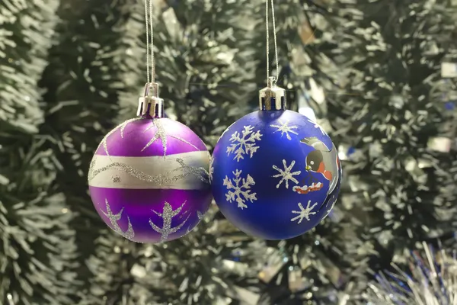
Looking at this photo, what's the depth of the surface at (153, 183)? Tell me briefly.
That's 11.7 in.

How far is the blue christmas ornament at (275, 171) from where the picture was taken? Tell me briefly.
Depth: 11.3 in.

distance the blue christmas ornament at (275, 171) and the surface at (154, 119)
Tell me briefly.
Straight line: 2.7 in.

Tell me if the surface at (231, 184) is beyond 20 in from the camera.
no

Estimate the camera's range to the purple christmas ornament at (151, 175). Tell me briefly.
11.7 in, roughly.

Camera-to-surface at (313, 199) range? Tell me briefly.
About 11.6 in from the camera.

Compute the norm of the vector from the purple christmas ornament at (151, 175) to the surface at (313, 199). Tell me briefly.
Best guess: 3.0 in.

